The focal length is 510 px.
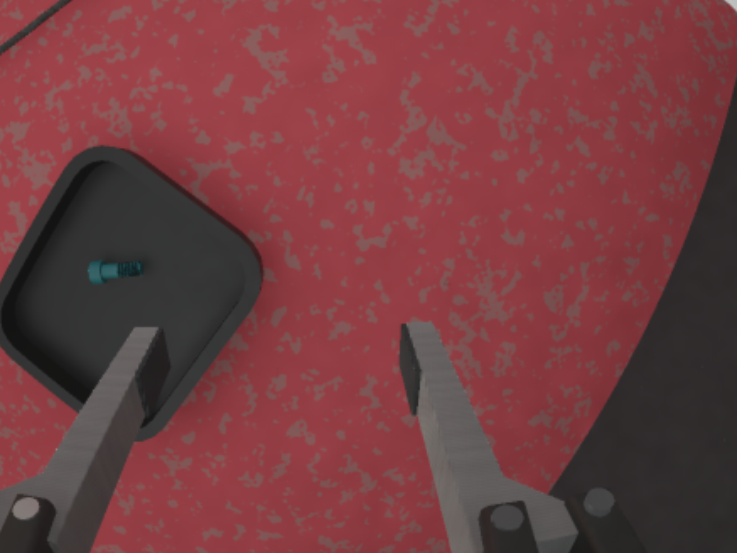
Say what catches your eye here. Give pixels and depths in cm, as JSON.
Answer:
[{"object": "bolt", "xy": [113, 270], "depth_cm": 24.3}, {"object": "tray", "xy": [98, 317], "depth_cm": 25.6}]

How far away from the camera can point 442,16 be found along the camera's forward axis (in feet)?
0.833

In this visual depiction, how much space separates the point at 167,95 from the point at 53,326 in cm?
14.9

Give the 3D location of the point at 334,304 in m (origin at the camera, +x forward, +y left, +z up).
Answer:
(0.275, 0.018, -0.015)

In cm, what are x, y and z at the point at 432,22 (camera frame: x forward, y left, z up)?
(25.4, -3.8, 13.8)

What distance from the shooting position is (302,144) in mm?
257

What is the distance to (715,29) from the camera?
278 mm

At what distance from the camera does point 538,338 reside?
0.967 feet

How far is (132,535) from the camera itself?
11.27 inches

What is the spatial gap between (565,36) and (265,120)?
0.185 metres

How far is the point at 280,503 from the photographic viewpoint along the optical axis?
0.293 m

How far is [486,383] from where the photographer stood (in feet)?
0.969

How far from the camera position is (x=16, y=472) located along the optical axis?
269 millimetres
